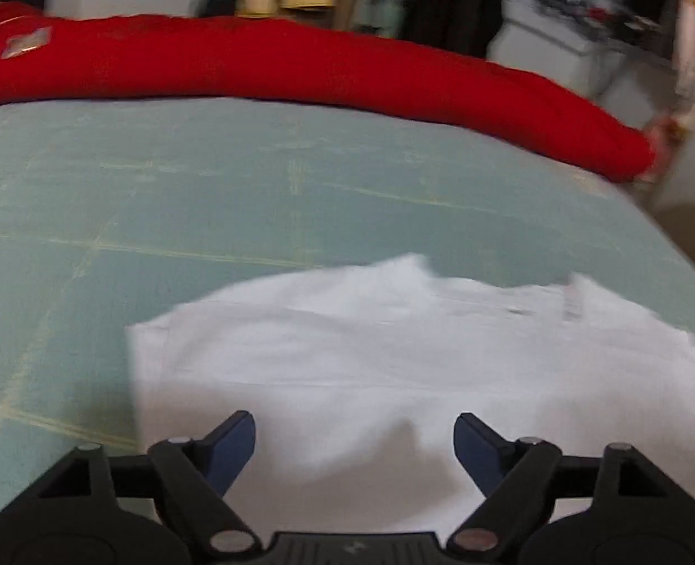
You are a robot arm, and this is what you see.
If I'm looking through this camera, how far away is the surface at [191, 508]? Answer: 6.4 centimeters.
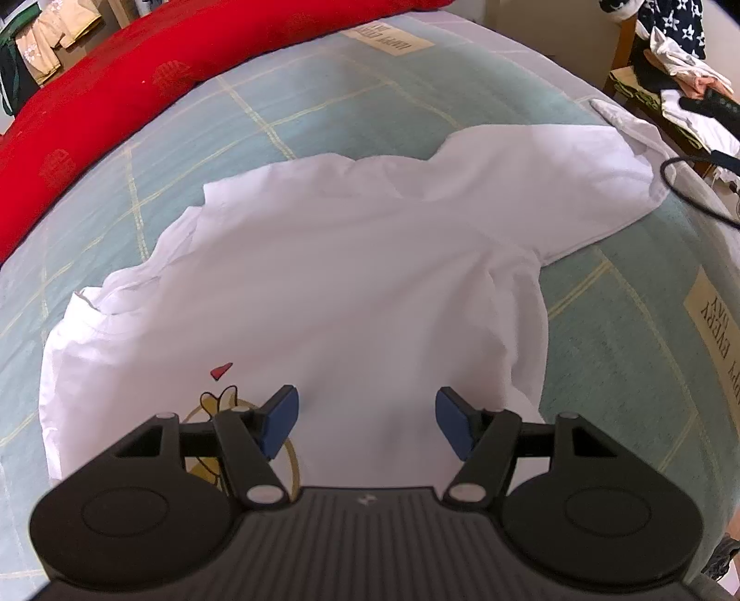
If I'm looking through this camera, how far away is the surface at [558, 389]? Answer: 18.7 centimeters.
